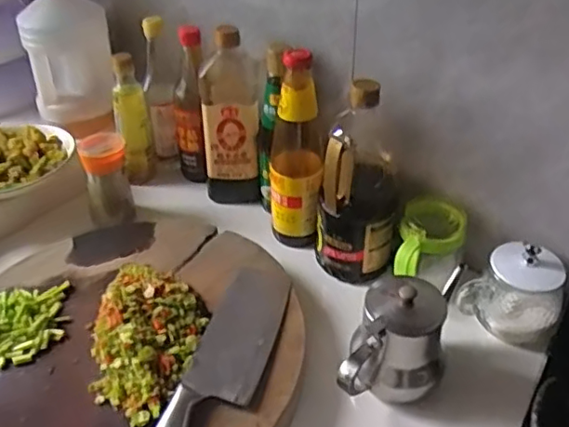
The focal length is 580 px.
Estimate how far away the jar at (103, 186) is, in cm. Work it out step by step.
Edge pixels: (98, 132), (117, 225)
Actual span: about 13.3 cm
Span in the image = sqrt((117 - 98)^2 + (225 - 132)^2) = 95 px
Distance = focal length * actual span / span in the image = 580 * 13.3 / 95 = 81.2 cm
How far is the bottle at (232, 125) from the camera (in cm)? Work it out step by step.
Edge pixels: (228, 24), (227, 203)
Actual span: about 26.4 cm
Span in the image = sqrt((228 - 227)^2 + (203 - 24)^2) = 179 px
Distance = focal length * actual span / span in the image = 580 * 26.4 / 179 = 85.5 cm
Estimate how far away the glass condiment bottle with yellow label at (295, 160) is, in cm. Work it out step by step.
Edge pixels: (296, 48), (295, 248)
Actual span: about 25.8 cm
Span in the image = sqrt((296 - 295)^2 + (248 - 48)^2) = 200 px
Distance = focal length * actual span / span in the image = 580 * 25.8 / 200 = 74.8 cm
